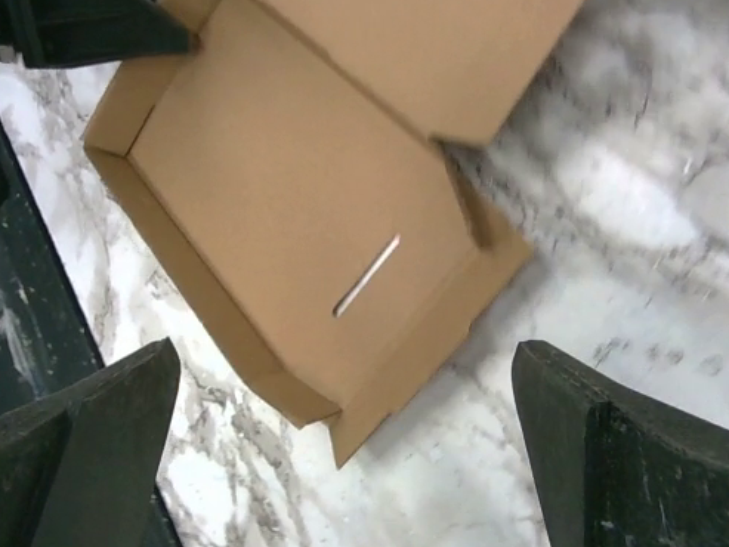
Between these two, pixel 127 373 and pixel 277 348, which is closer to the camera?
pixel 127 373

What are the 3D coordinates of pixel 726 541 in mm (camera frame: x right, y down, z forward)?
(39, 29, 62)

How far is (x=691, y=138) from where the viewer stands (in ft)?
0.696

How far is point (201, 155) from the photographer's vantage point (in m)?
0.345

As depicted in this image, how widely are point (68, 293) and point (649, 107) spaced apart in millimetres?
375

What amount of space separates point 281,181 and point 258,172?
1.8 cm

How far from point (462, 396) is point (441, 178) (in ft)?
0.319

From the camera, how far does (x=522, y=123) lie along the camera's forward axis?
9.69 inches

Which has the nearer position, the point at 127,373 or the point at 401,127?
the point at 127,373

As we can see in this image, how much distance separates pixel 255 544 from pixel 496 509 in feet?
0.442

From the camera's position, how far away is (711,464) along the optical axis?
0.068 m

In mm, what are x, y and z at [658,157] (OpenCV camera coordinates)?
(111, -44, 217)

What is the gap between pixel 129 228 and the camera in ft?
1.236

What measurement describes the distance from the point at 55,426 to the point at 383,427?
7.54 inches

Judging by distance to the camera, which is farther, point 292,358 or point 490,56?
point 292,358

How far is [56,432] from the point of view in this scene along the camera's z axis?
3.55 inches

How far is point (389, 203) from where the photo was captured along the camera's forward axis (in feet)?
0.907

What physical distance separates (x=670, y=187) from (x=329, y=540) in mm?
216

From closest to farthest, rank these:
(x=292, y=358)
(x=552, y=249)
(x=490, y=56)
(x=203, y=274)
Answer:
(x=490, y=56) < (x=552, y=249) < (x=292, y=358) < (x=203, y=274)

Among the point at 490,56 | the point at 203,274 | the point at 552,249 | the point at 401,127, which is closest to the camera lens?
the point at 490,56

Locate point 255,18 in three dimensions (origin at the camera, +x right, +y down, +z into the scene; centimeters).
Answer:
(-6.3, -14.6, 33.4)

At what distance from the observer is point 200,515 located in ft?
1.055

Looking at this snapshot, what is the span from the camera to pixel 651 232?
0.216m
